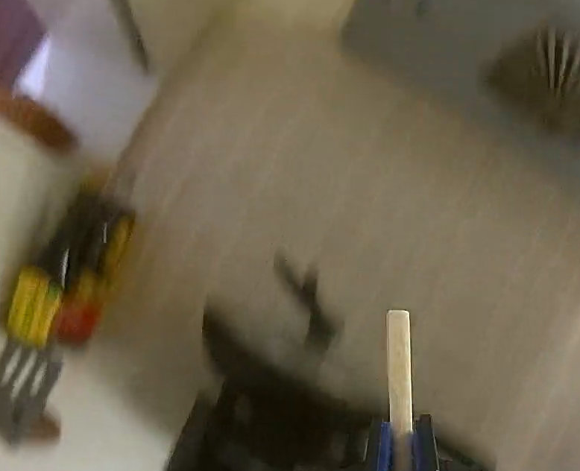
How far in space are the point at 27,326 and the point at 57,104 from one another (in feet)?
1.675

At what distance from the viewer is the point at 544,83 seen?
0.737 meters

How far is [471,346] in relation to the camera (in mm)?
904

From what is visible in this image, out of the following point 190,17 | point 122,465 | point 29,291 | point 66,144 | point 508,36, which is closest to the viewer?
point 122,465

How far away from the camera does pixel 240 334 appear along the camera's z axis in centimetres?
51.5

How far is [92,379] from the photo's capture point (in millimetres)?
589

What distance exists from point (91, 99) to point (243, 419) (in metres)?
0.690

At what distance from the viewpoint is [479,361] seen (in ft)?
2.964

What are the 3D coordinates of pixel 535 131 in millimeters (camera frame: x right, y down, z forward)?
(515, -248, 883)

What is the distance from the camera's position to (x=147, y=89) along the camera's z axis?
872mm

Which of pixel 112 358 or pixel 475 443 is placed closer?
pixel 112 358

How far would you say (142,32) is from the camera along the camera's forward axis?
2.304 feet

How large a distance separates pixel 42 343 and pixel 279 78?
0.665 metres

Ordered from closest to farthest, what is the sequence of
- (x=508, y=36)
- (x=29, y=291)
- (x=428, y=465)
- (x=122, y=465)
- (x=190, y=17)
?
(x=428, y=465) → (x=122, y=465) → (x=29, y=291) → (x=508, y=36) → (x=190, y=17)

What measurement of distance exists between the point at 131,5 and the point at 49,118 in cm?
21.6

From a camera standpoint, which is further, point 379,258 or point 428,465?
point 379,258

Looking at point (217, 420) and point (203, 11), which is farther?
point (203, 11)

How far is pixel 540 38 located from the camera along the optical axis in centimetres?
64.1

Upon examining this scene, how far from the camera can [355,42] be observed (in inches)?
36.28

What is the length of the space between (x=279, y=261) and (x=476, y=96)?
2.060 feet

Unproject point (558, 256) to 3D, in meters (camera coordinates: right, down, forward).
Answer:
(0.621, 0.033, 0.944)

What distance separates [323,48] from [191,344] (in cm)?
66.3

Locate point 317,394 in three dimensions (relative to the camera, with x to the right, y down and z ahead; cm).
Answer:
(2.6, 17.1, 47.6)
